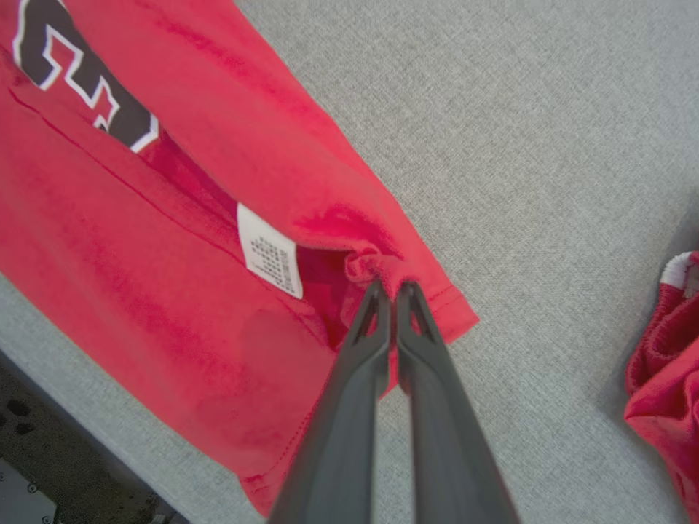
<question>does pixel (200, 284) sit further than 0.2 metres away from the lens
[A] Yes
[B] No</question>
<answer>[B]</answer>
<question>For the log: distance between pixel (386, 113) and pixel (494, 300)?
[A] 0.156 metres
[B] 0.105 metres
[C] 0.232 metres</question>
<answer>[B]</answer>
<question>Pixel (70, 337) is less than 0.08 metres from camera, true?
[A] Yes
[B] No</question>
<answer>[B]</answer>
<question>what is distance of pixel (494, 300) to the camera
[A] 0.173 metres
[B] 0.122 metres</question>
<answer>[A]</answer>
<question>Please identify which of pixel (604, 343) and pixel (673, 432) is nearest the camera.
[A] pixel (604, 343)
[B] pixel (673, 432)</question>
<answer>[B]</answer>
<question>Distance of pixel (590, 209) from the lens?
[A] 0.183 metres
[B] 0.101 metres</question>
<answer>[A]</answer>
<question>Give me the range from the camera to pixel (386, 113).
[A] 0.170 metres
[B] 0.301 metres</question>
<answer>[A]</answer>
